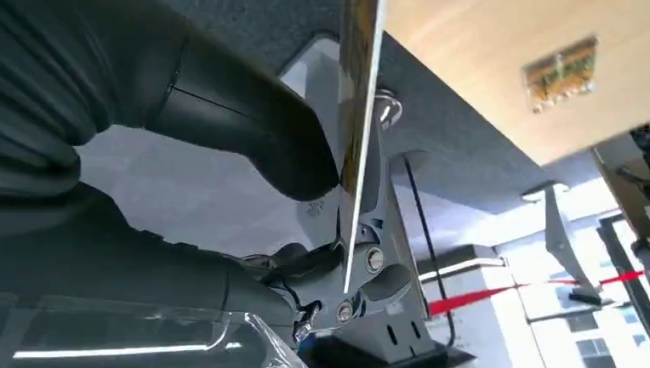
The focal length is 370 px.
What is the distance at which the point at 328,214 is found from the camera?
1.06m

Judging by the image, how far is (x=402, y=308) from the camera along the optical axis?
0.97 meters

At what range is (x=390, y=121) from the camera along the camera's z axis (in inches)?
67.78

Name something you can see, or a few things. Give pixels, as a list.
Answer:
- card [358,107]

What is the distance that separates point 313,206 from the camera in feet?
3.65

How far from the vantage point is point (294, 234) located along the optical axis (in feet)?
10.38
